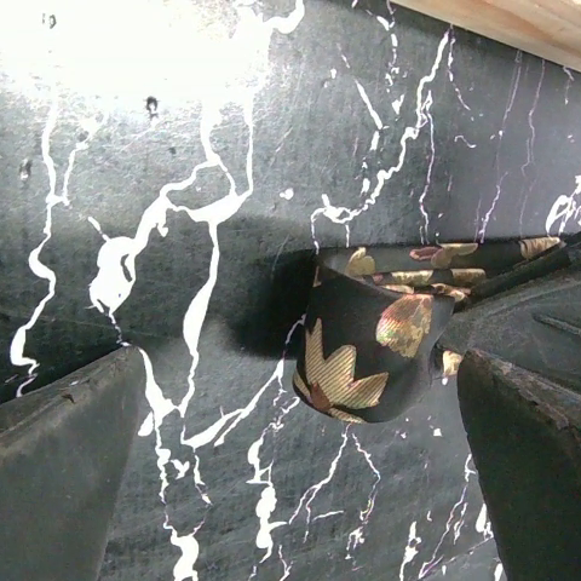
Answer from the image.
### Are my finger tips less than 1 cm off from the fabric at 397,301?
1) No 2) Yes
1

